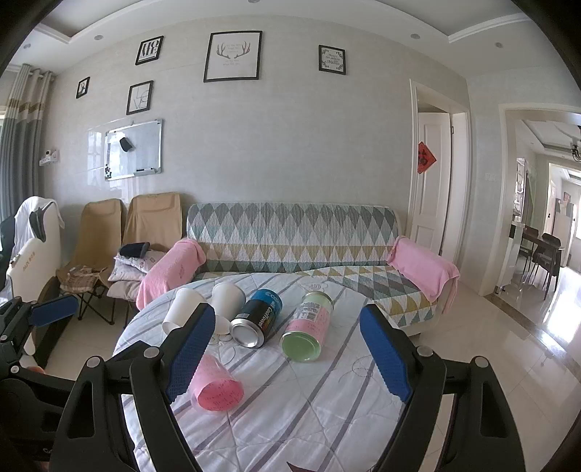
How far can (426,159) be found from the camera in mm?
2165

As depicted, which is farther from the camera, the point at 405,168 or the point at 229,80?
the point at 405,168

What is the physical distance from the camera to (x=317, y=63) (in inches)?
51.09

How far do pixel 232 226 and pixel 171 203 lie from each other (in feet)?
1.656

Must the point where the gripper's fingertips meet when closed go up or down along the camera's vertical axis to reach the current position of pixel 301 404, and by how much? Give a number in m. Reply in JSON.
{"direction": "down", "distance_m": 0.166}

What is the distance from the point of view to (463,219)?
1.918 m

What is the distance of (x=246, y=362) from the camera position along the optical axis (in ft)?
1.031

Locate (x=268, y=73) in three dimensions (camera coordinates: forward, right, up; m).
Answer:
(1.291, -0.135, 1.310)

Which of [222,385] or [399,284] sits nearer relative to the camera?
[222,385]

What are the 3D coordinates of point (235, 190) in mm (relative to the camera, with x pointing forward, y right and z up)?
(1533, -367, 415)

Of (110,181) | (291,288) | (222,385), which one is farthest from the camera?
(110,181)

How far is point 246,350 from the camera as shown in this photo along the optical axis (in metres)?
0.343

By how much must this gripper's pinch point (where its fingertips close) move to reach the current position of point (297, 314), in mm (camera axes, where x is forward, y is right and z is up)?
(226, 17, -71)

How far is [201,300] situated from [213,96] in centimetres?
156.0

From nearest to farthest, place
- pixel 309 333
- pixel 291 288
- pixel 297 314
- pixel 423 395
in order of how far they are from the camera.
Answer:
1. pixel 423 395
2. pixel 309 333
3. pixel 297 314
4. pixel 291 288

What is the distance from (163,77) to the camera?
3.827 ft

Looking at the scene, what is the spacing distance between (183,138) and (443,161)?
2725mm

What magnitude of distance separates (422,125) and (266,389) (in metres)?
3.072

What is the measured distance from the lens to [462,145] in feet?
5.685

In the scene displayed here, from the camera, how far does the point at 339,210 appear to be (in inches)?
61.98

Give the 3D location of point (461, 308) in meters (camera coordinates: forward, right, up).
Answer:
(1.590, 1.657, -0.564)

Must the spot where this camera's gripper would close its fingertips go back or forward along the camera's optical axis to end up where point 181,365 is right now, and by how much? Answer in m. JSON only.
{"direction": "back", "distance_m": 0.057}

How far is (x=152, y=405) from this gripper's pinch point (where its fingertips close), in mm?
94

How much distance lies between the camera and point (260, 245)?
1452mm

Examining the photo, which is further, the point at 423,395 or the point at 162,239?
the point at 162,239

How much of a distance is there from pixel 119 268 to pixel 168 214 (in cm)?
52.7

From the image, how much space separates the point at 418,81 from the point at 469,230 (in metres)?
1.684
